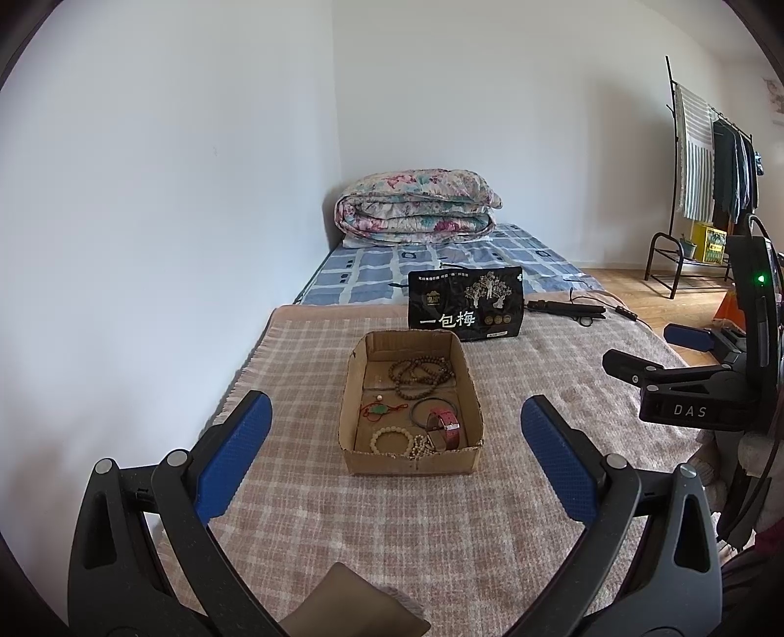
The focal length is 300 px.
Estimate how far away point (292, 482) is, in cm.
33.4
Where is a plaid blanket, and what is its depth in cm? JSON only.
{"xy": [472, 547], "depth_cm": 24.6}
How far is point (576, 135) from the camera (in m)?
1.463
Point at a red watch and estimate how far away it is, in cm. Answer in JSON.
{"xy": [442, 419], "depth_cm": 34.8}
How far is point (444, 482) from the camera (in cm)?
33.0
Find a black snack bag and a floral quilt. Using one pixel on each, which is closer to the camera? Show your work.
Black snack bag: at (477, 304), depth: about 58.8 cm
Floral quilt: at (434, 204), depth: about 126.7 cm
Compare the depths: 58.8 < 126.7
Answer: black snack bag
